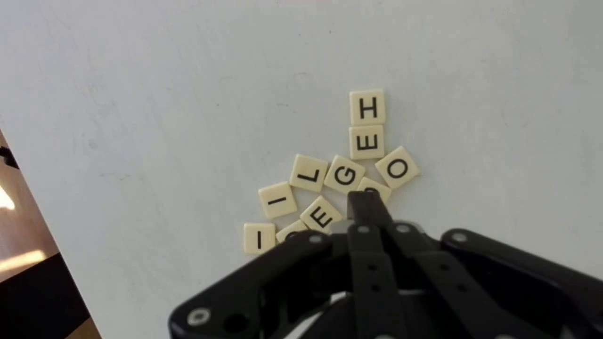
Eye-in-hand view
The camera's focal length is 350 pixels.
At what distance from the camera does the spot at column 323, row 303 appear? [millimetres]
The depth is 122 millimetres.

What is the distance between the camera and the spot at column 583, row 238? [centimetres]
Estimated at 20.2 centimetres.

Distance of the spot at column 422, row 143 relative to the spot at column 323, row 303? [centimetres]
That's roughly 11.5 centimetres.

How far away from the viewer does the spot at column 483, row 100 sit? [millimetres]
The camera is 192 millimetres from the spot at column 483, row 100.

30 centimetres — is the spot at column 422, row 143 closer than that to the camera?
Yep

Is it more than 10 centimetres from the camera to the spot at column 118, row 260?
Yep

